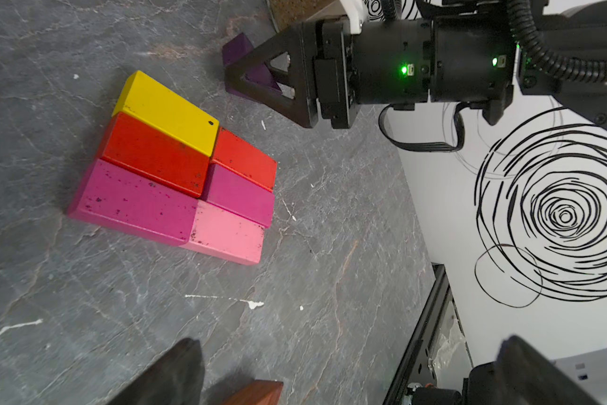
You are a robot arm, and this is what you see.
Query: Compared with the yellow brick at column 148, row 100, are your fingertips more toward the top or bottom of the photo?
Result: bottom
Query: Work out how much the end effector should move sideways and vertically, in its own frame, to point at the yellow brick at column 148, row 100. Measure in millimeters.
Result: 125 millimeters left, 35 millimeters up
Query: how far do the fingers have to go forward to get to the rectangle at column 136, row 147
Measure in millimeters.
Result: 110 millimeters
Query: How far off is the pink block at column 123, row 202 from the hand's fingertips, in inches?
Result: 5.9 inches
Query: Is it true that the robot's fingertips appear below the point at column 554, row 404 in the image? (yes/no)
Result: no
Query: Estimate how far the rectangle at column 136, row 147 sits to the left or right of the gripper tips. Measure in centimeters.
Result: 12.4 centimeters left
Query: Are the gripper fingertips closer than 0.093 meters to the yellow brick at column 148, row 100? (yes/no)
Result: no
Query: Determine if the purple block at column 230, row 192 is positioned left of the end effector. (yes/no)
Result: yes
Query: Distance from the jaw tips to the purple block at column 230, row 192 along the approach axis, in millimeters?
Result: 142 millimeters
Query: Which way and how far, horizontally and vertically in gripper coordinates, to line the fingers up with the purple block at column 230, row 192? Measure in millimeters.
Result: 88 millimeters left, 32 millimeters down
